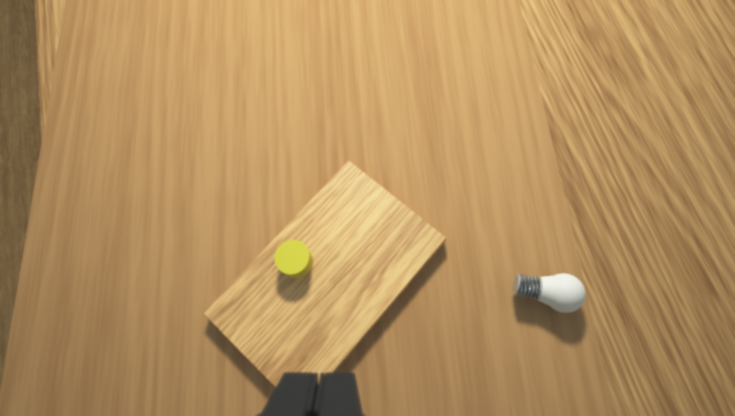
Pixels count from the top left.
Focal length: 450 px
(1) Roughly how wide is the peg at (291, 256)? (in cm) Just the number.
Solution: 2.1
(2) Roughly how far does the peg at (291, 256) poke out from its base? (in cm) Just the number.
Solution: 1.4
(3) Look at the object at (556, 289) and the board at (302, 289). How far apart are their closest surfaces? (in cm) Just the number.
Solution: 4.8
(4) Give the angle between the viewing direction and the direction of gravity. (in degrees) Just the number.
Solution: 18
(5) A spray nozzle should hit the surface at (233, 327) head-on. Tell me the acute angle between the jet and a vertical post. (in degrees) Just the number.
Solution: 0
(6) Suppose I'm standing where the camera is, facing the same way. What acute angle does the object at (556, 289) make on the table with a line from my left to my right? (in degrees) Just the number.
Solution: 11
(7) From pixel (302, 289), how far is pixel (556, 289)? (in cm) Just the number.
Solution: 15.3
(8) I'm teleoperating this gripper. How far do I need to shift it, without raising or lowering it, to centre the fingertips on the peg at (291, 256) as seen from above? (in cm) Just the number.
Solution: 8.1
